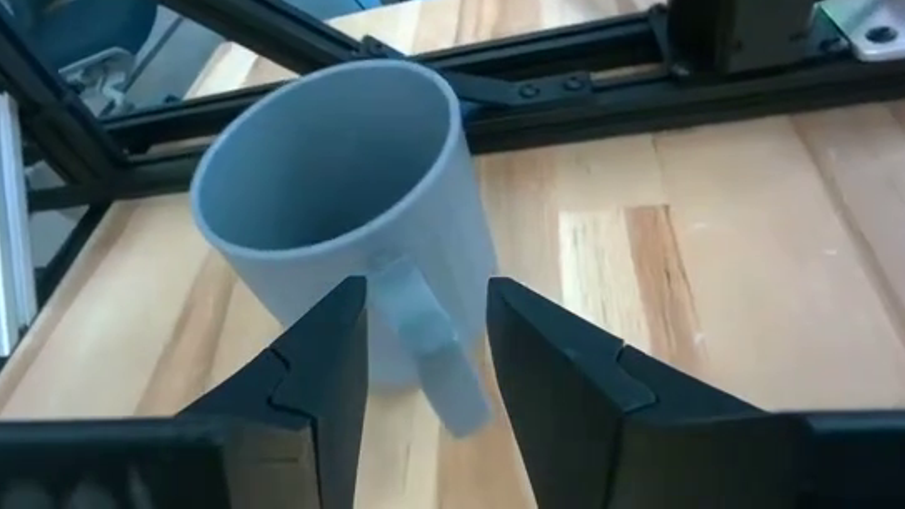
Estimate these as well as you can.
Using the usual image convention with the origin at the top-left corner, which has a greater row index: the handle or the mug?
the handle
Sorting by position in the frame with the highest in the image listed first, which of the handle or the mug comes first?
the mug
